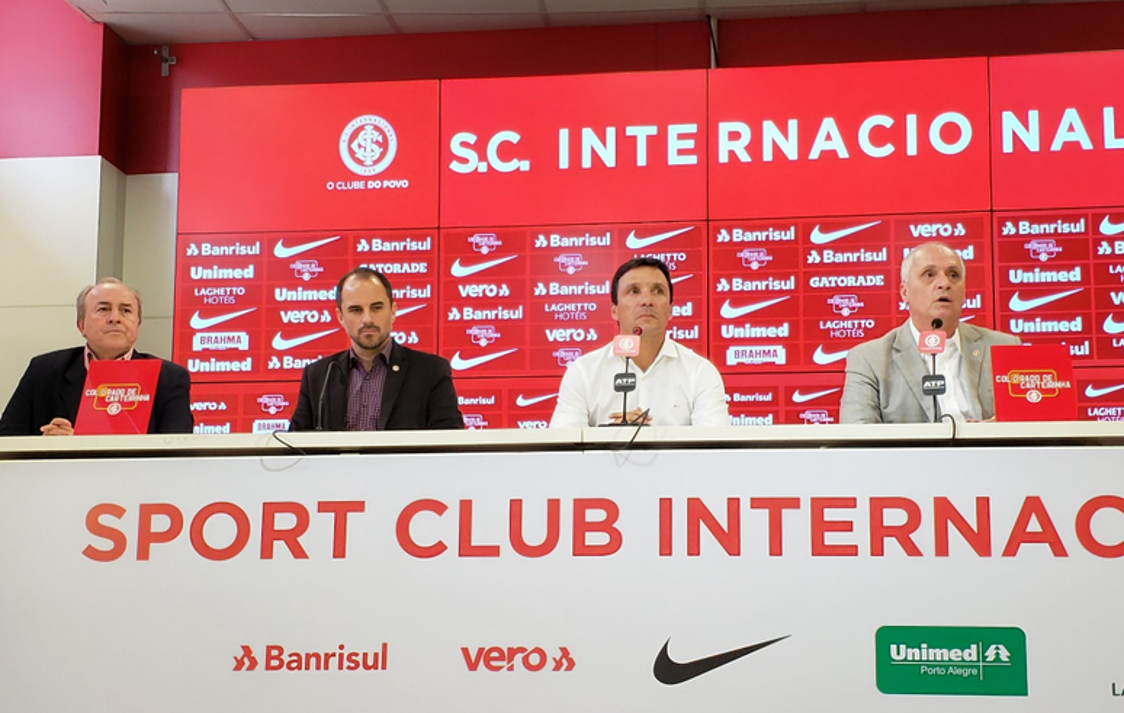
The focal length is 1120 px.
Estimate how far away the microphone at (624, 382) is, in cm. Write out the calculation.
Edge pixels: (626, 334), (623, 424)
Physical span parallel to the image plane ~ 20.8 cm
Span in pixels = sqrt((626 - 623)**2 + (424 - 334)**2) = 90 px
Distance = focal length * physical span / span in pixels = 1120 * 20.8 / 90 = 258.8 cm
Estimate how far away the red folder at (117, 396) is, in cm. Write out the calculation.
Edge pixels: (74, 433), (160, 361)
Physical span parallel to the image plane ~ 26.3 cm
Span in pixels = sqrt((160 - 74)**2 + (433 - 361)**2) = 112 px
Distance = focal length * physical span / span in pixels = 1120 * 26.3 / 112 = 263.0 cm
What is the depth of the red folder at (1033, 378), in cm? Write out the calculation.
Edge pixels: (992, 381), (1074, 381)
Physical span parallel to the image plane ~ 17.5 cm
Span in pixels = 1074 - 992 = 82 px
Distance = focal length * physical span / span in pixels = 1120 * 17.5 / 82 = 239.0 cm
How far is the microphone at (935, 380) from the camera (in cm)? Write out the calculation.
Edge pixels: (935, 318), (935, 421)
Physical span parallel to the image plane ~ 23.5 cm
Span in pixels = 421 - 318 = 103 px
Distance = focal length * physical span / span in pixels = 1120 * 23.5 / 103 = 255.5 cm
